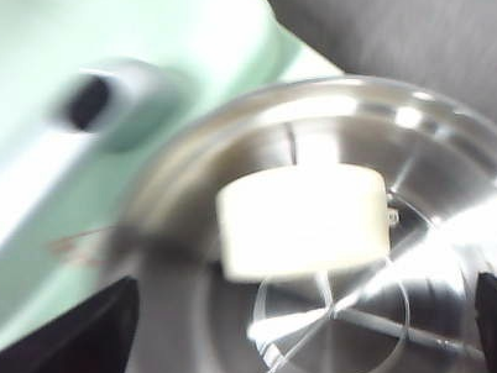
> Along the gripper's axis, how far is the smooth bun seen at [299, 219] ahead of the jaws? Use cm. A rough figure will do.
Counting only the direction the gripper points, the smooth bun seen at [299, 219] is ahead of the jaw tips by 6 cm.
